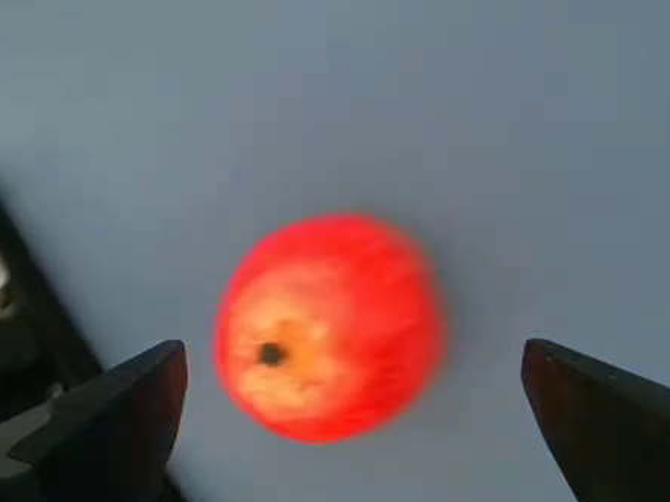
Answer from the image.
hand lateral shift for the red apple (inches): left: 0.1
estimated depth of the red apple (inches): 5.9
